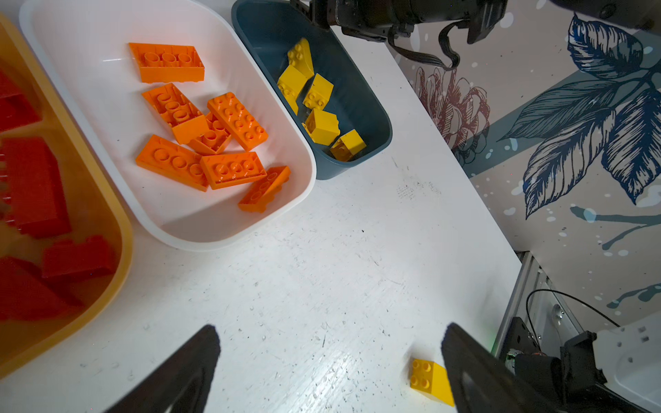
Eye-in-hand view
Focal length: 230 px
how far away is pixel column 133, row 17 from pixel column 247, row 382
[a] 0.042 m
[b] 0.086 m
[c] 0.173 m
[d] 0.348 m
d
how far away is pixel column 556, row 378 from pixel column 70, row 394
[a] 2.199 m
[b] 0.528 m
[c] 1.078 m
b
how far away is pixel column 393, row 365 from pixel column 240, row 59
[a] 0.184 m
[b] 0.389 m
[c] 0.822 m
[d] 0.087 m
b
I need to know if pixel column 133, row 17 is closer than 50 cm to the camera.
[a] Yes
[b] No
a
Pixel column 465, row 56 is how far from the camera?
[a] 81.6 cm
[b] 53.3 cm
b
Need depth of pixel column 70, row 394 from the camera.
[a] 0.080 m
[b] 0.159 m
b
